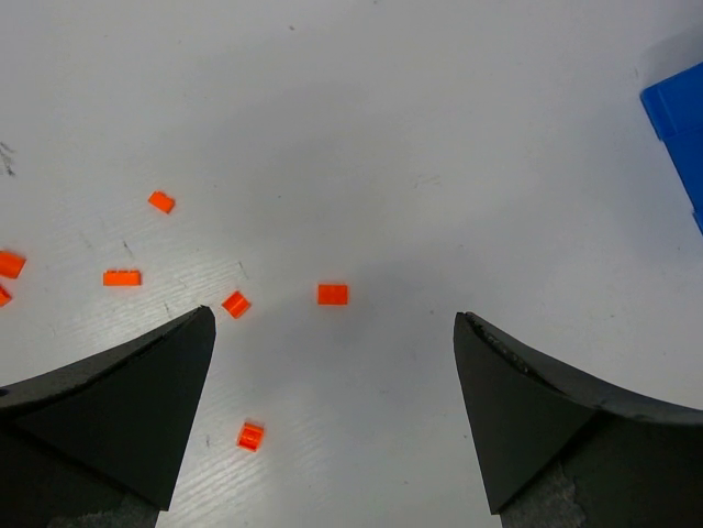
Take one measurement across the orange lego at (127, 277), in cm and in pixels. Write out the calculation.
Actual size ≈ 2.6 cm
Endpoints: (103, 277), (141, 277)
Size in pixels = 141 − 103 = 38 px
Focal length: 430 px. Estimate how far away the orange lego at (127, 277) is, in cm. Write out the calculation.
Distance = focal length × actual size / size in pixels = 430 × 2.6 / 38 = 29.4 cm
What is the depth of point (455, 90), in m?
0.391
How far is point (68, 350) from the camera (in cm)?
31.1
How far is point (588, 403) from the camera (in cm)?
7.3
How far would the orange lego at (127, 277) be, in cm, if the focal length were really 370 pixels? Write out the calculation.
Distance = focal length × actual size / size in pixels = 370 × 2.6 / 38 = 25.3 cm
